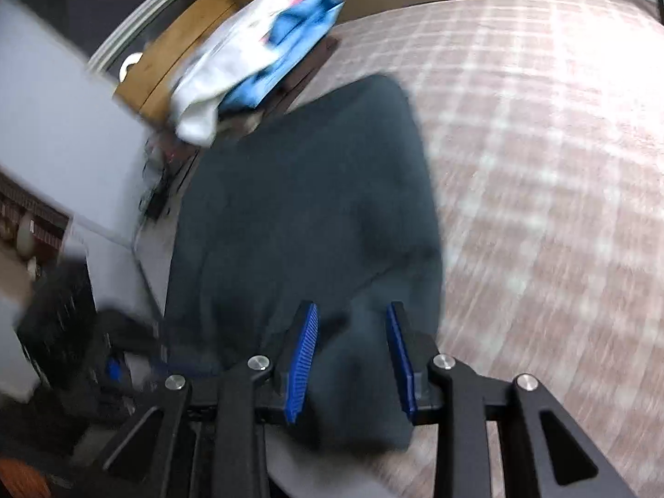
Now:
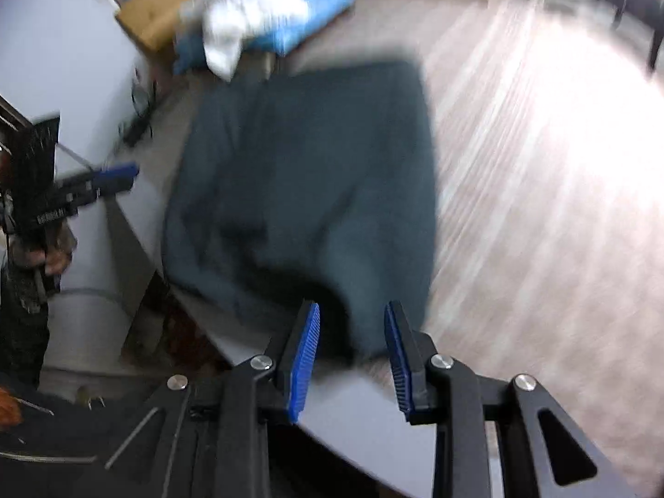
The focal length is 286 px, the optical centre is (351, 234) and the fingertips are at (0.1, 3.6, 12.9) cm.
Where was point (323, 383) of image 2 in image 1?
[332, 478]
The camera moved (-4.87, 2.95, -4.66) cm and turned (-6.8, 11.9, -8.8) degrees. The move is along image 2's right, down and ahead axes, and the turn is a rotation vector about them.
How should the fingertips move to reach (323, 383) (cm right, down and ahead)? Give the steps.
Match in image 1: (332, 478)
Lens distortion: too large to triangulate
Depth ≈ 20.3 cm
Right of the camera ≈ -2.2 cm
Down from the camera ≈ 11.7 cm
Offset = (right, down, depth) − fingertips = (-2.2, 11.7, 20.3) − (0.1, 3.6, 12.9) = (-2.3, 8.1, 7.4) cm
Would closing now pinch that exact spot? no
